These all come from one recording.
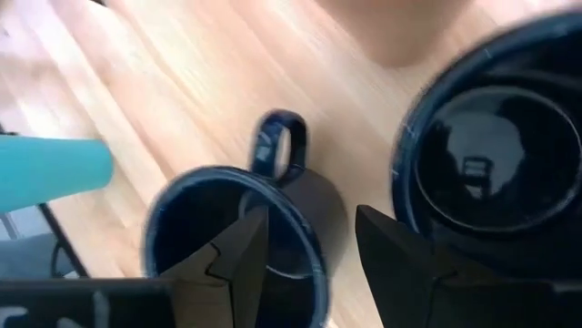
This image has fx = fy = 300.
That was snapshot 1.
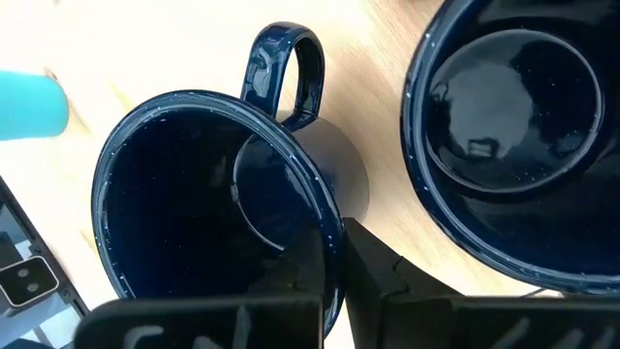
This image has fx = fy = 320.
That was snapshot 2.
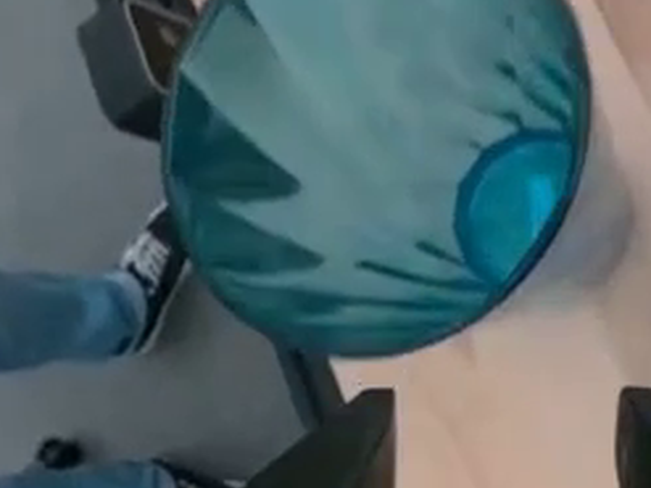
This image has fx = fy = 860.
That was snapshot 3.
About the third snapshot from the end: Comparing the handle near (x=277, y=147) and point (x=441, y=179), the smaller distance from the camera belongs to the handle near (x=277, y=147).
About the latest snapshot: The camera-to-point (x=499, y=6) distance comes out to 162 millimetres.
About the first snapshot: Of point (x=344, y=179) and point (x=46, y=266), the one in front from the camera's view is point (x=344, y=179).
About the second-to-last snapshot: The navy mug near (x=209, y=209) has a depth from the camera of 152 millimetres.
